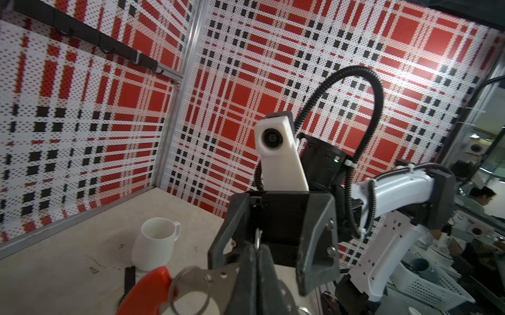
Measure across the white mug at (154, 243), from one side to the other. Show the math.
Physical span ~ 9.0 cm
Opposite edges: (137, 237), (173, 251)
Span in pixels = sqrt((173 - 137)**2 + (251 - 237)**2) = 39 px
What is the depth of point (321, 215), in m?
0.136
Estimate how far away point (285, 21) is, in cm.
65.8
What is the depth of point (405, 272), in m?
0.694
